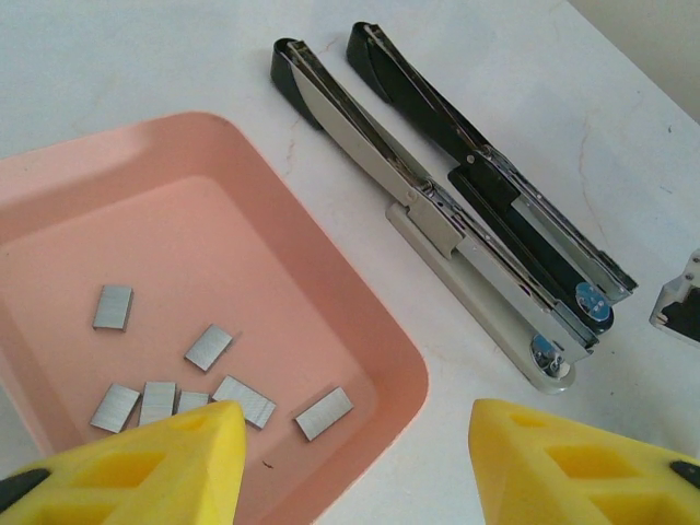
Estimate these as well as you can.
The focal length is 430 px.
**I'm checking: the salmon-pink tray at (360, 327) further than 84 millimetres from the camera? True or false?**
true

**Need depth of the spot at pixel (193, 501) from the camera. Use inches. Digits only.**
3

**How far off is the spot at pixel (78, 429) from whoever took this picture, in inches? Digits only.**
7

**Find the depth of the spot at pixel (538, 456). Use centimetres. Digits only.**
7

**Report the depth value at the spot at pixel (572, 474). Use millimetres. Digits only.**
71

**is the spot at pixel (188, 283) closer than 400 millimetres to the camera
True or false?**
true

